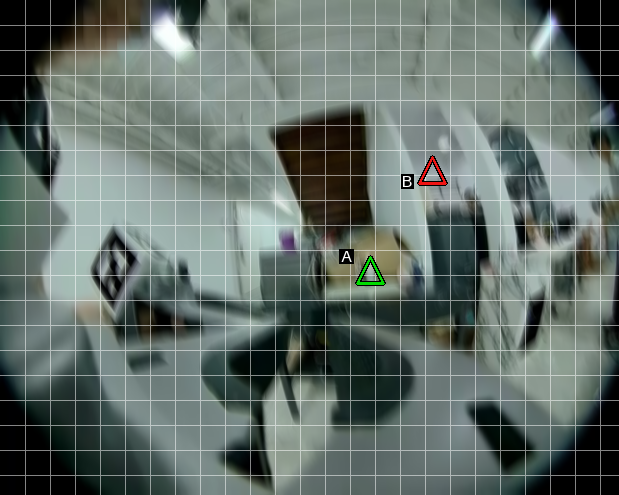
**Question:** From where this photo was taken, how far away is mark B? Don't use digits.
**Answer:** Three hundred sixty centimetres.

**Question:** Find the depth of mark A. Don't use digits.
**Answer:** Ninety-five centimetres.

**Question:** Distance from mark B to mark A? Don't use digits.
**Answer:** Five hundred thirteen centimetres.

